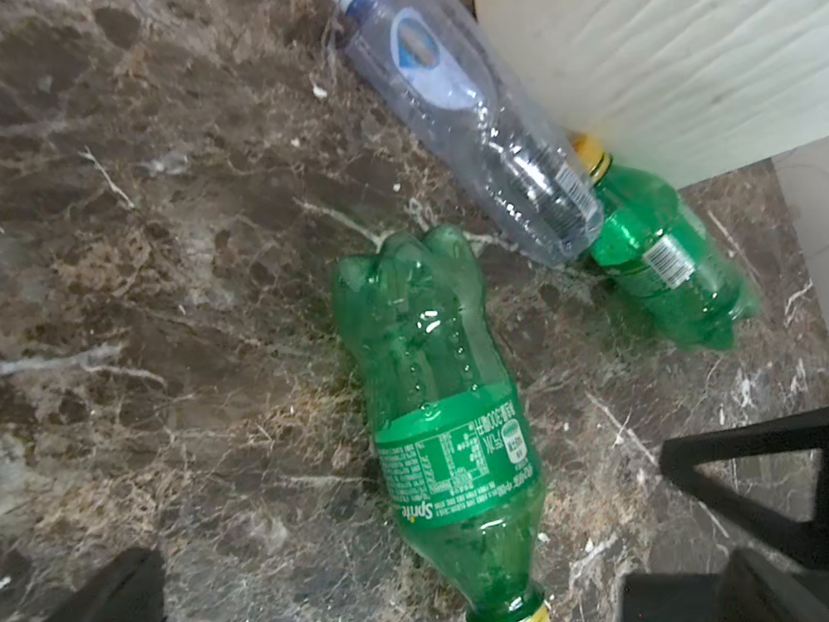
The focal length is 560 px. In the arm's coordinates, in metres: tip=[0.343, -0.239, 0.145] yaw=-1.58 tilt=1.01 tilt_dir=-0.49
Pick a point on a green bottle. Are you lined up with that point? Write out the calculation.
Green bottle: at (442, 423)
Where the gripper would land if lowered vertically: (204, 548)
Gap right in the image ≈ 0.061 m
Gap up in the image ≈ 0.038 m
Image right, in the arm's axes = (cos(yaw), sin(yaw)) = (cos(-1.58), sin(-1.58)) = (-0.009, -1.000)
Image up, in the arm's axes = (-sin(yaw), cos(yaw)) = (1.000, -0.009)
Move = gap right × image right + gap up × image up = 0.061 × (-0.009, -1.000) + 0.038 × (1.000, -0.009) = (0.037, -0.061) m
Target = tip + move = (0.343, -0.239) + (0.037, -0.061) = (0.380, -0.300) m
Length of the move = √(0.037² + (-0.061)²) = 0.071 m
Lined up (within 0.02 m)? 0.071 ≥ 0.02, so no
